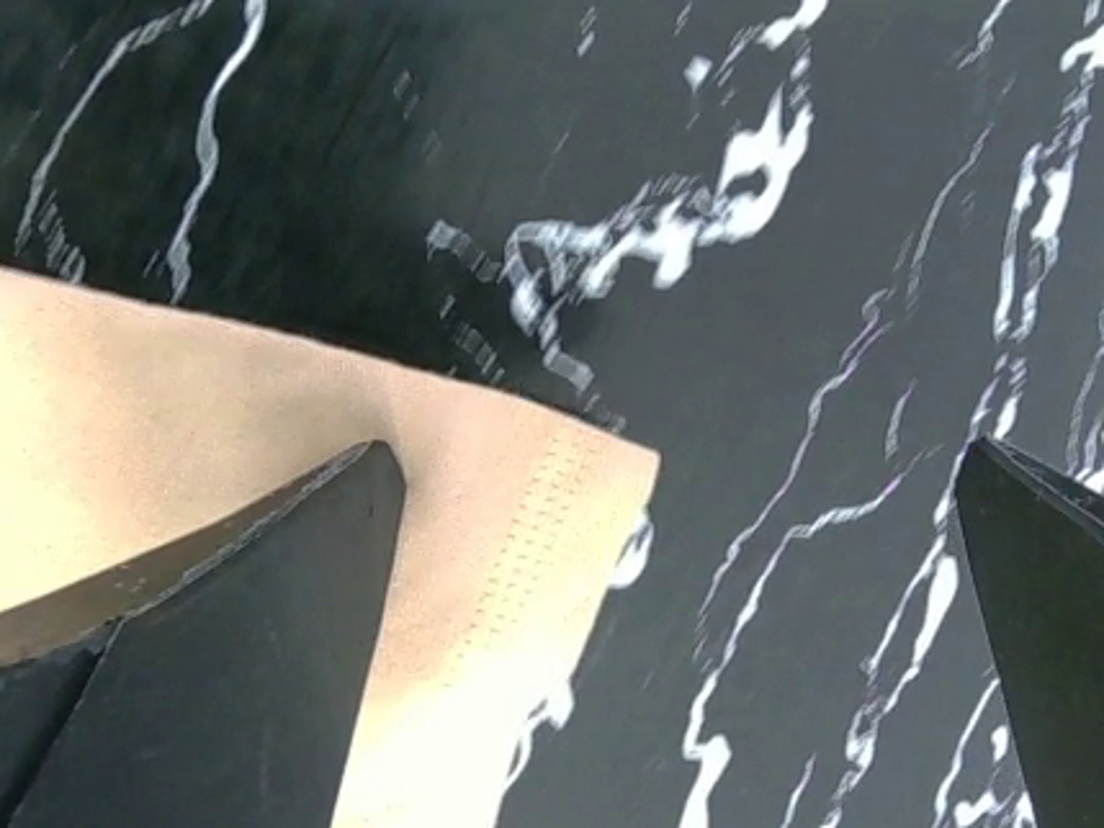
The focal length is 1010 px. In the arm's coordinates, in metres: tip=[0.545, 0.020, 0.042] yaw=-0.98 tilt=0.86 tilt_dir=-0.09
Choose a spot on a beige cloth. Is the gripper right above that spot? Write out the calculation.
Beige cloth: pixel (45, 428)
Going straight down, the gripper lands at: (594, 423)
Gap right in the image ≈ -0.076 m
Gap up in the image ≈ 0.014 m
Image right, in the arm's axes = (cos(yaw), sin(yaw)) = (cos(-0.98), sin(-0.98)) = (0.557, -0.830)
Image up, in the arm's axes = (-sin(yaw), cos(yaw)) = (0.830, 0.557)
Move = gap right × image right + gap up × image up = -0.076 × (0.557, -0.830) + 0.014 × (0.830, 0.557) = (-0.031, 0.071) m
New position = tip + move = (0.545, 0.020) + (-0.031, 0.071) = (0.514, 0.091) m
Distance to move = √((-0.031)² + 0.071²) = 0.077 m
Lined up (within 0.02 m)? 0.077 ≥ 0.02, so no
